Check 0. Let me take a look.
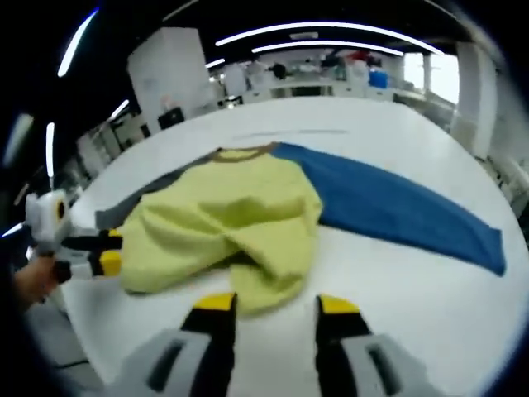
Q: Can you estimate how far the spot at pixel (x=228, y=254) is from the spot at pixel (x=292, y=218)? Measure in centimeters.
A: A string stretched from the spot at pixel (x=292, y=218) to the spot at pixel (x=228, y=254) would measure 6.8 cm.
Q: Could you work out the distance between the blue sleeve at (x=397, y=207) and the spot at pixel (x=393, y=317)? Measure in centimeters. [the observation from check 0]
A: Measured in 3D, the distance from the blue sleeve at (x=397, y=207) to the spot at pixel (x=393, y=317) is 12.4 cm.
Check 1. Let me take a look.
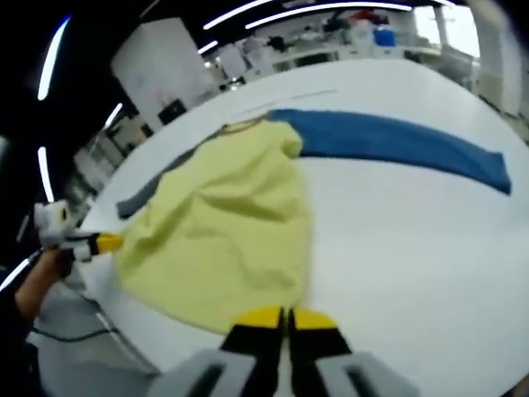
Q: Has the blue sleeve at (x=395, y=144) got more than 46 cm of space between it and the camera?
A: nope
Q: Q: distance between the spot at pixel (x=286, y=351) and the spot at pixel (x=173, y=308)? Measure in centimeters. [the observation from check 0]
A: The direct distance between the spot at pixel (x=286, y=351) and the spot at pixel (x=173, y=308) works out to 11.0 cm.
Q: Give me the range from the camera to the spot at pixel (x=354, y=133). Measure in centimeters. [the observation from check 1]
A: The spot at pixel (x=354, y=133) sits 23.1 cm from the camera.
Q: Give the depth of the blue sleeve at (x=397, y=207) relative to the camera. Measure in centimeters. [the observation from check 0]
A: The camera is separated from the blue sleeve at (x=397, y=207) by 16.3 cm.
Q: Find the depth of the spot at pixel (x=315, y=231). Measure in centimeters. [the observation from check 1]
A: The camera sees the spot at pixel (x=315, y=231) at a depth of 15.9 cm.
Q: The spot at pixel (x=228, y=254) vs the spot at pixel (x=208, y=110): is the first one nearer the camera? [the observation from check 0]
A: yep
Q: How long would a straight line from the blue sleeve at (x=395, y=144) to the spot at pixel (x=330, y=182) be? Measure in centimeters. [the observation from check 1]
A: The straight-line distance between the blue sleeve at (x=395, y=144) and the spot at pixel (x=330, y=182) is 10.6 cm.
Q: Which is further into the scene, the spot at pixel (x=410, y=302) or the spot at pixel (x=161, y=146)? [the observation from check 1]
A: For the spot at pixel (x=410, y=302) versus the spot at pixel (x=161, y=146), the deeper object is the spot at pixel (x=161, y=146).
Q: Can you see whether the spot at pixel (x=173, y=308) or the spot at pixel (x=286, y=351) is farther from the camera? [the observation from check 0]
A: Between the spot at pixel (x=173, y=308) and the spot at pixel (x=286, y=351), the more distant from the lens is the spot at pixel (x=173, y=308).
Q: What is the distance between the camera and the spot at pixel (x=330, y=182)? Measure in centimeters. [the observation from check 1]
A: The distance from the camera to the spot at pixel (x=330, y=182) is 19.1 cm.
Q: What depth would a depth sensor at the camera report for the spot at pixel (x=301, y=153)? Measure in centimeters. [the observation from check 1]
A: From the lens, the spot at pixel (x=301, y=153) is about 24.7 cm away.
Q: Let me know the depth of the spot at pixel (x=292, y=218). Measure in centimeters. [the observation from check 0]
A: The estimated depth of the spot at pixel (x=292, y=218) from the camera is 16.3 cm.
